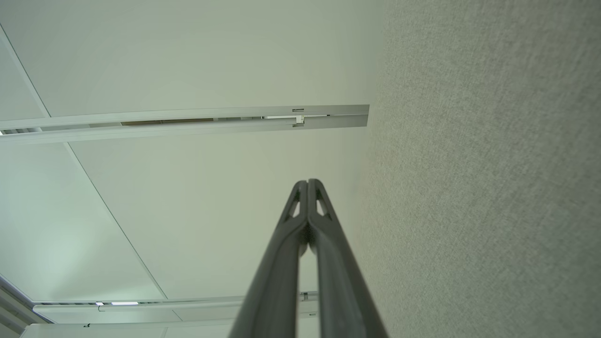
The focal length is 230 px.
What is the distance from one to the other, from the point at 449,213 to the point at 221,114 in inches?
26.73

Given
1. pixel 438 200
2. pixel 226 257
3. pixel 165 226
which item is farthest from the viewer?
pixel 226 257

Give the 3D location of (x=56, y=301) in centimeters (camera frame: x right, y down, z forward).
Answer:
(-147.2, 80.4, 130.1)

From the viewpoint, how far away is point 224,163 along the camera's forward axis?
826mm

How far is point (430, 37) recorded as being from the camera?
8.49 inches

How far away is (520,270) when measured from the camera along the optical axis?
137 mm

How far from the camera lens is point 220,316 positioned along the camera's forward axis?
4.598 ft

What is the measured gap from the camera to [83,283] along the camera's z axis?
1.201 meters

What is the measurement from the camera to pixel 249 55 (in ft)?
2.072

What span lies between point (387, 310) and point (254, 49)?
65.1 centimetres

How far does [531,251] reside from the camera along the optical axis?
13.0 cm

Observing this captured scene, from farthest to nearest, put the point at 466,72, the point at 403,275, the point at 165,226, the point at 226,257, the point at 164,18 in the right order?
the point at 226,257 > the point at 165,226 > the point at 164,18 > the point at 403,275 > the point at 466,72

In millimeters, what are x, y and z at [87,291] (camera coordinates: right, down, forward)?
(-1195, 691, 1242)

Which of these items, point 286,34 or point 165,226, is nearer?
point 286,34

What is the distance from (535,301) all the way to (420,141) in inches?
5.93

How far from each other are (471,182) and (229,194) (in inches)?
32.98

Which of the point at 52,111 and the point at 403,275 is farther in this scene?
the point at 52,111

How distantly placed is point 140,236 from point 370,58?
3.775 ft

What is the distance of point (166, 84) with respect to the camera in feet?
2.191

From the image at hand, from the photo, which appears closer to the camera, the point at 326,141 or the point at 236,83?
the point at 236,83

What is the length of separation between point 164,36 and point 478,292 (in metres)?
0.788

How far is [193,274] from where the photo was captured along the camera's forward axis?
3.855ft

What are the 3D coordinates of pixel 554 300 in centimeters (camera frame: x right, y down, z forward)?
(13.7, 7.2, 11.8)
